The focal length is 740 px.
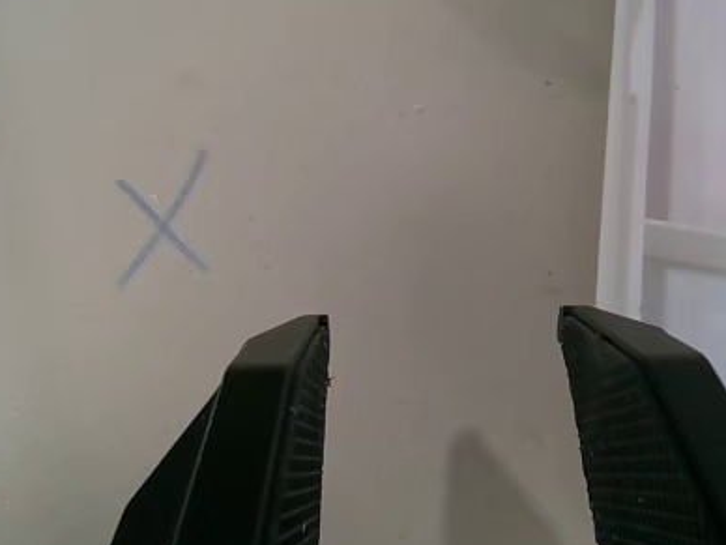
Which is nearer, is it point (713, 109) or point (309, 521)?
point (309, 521)

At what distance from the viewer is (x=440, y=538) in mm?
128

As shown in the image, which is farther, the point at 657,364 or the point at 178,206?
the point at 178,206

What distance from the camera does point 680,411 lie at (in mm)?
67

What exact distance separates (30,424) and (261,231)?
0.058 metres

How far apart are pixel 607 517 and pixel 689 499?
0.022 metres

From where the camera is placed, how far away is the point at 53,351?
14.7 cm

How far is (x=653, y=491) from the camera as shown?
6.8cm

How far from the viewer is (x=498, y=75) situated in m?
0.173

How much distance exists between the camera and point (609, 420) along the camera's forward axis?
3.17 inches

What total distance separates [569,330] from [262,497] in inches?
1.94

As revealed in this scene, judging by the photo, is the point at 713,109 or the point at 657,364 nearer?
the point at 657,364

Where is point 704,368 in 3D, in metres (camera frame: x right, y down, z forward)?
(0.034, 0.010, 0.073)

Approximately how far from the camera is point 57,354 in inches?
5.76

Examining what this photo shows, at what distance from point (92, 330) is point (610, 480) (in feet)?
0.349

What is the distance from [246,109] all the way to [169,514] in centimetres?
11.8

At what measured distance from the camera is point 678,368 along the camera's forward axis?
2.85 inches

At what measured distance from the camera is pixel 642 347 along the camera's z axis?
0.253 feet

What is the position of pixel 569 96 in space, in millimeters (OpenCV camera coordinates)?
(49, -41, 171)

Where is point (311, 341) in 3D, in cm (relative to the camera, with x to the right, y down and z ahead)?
(-0.6, 0.8, 8.7)
